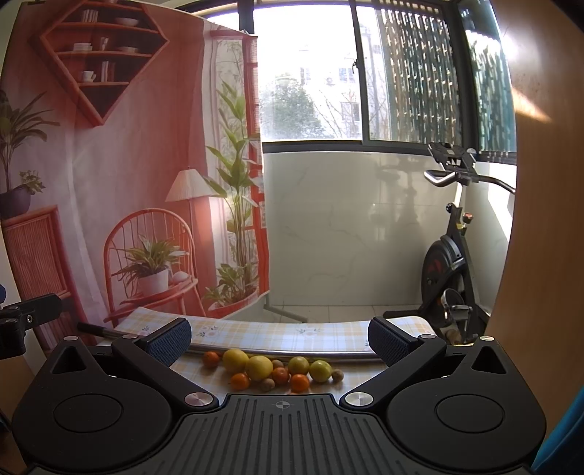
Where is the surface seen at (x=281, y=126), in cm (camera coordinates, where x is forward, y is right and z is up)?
(154.8, 0.3, 79.7)

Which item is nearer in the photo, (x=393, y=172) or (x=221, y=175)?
(x=221, y=175)

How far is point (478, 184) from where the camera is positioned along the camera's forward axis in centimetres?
119.3

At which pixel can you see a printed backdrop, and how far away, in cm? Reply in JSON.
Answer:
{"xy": [128, 164], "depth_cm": 81.2}

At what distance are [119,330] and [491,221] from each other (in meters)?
1.686

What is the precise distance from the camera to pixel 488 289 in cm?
107.9

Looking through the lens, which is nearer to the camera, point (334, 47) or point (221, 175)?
point (221, 175)

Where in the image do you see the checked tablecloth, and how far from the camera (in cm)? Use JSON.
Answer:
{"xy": [277, 334], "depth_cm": 70.3}

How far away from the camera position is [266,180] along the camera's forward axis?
1.545 meters

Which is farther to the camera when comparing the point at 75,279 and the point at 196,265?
the point at 196,265

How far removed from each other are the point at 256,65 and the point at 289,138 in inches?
20.14

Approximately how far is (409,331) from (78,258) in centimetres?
103.3

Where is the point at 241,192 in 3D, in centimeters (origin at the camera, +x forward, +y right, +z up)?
(129.6, -19.3, 31.2)

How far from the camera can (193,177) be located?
3.463 ft

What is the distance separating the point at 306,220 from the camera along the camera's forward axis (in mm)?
1593

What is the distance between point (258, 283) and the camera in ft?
4.937

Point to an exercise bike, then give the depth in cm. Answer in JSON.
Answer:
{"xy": [449, 263], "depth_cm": 113.5}

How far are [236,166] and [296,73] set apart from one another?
2.604ft

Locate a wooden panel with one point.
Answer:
(540, 219)

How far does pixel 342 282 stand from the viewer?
5.536ft

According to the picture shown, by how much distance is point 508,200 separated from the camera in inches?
37.16
